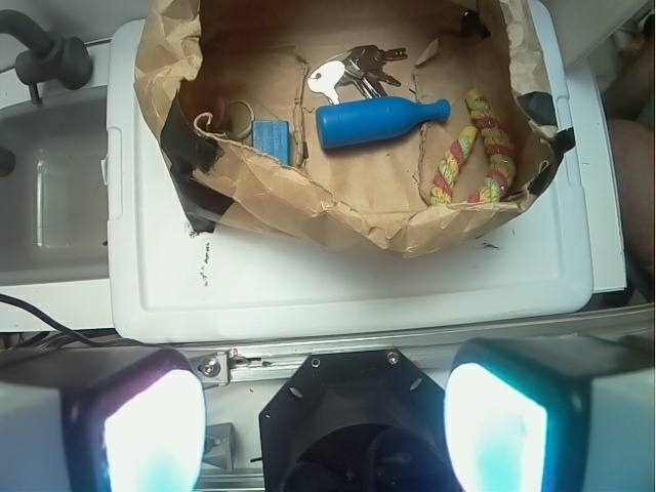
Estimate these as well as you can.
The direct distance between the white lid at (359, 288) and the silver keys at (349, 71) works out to 18.4 centimetres.
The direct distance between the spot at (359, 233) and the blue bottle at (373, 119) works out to 13.9 centimetres.
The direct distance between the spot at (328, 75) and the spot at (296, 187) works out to 17.6 centimetres.
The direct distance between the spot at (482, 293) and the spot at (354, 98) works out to 19.5 centimetres.
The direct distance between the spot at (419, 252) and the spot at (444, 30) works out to 23.2 centimetres.
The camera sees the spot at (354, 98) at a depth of 28.8 centimetres.
